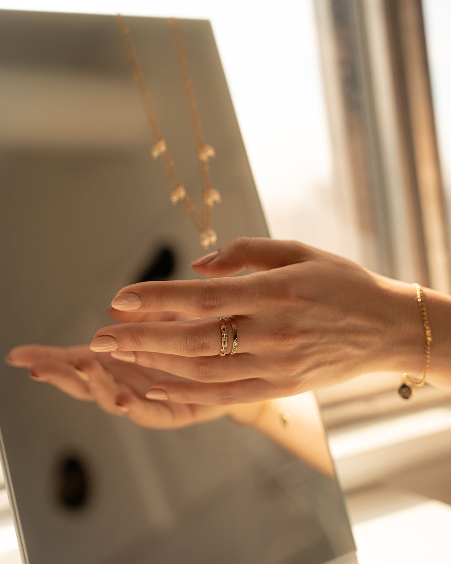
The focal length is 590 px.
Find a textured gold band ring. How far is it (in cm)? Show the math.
Location: (223, 336)
Opposite edges: (222, 317), (224, 356)
Size in the image = √((224 − 222)² + (356 − 317)²) = 39 px
Actual size ≈ 1.9 cm
Distance = focal length × actual size ÷ size in the image = 590 × 1.9 ÷ 39 = 28.7 cm
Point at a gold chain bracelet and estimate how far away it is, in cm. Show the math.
Location: (428, 335)
Opposite edges: (408, 399), (420, 286)
Size in the image = √((420 − 408)² + (399 − 286)²) = 114 px
Actual size ≈ 7.1 cm
Distance = focal length × actual size ÷ size in the image = 590 × 7.1 ÷ 114 = 36.7 cm
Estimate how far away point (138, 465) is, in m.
0.33
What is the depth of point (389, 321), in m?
0.34
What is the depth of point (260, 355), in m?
0.31
